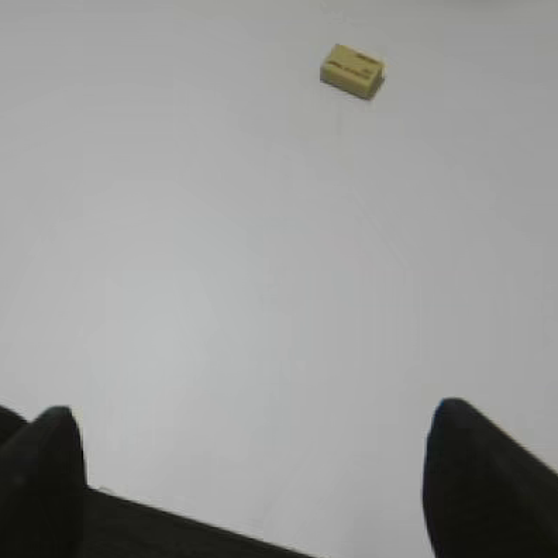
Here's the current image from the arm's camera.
The true length of the yellow eraser @ (x=352, y=71), not its pixel size, is 3.5 centimeters.
A gripper closing on the yellow eraser @ (x=352, y=71) needs an opening of about 2.2 centimeters.
From the lens, the yellow eraser @ (x=352, y=71) is about 39.7 centimeters away.
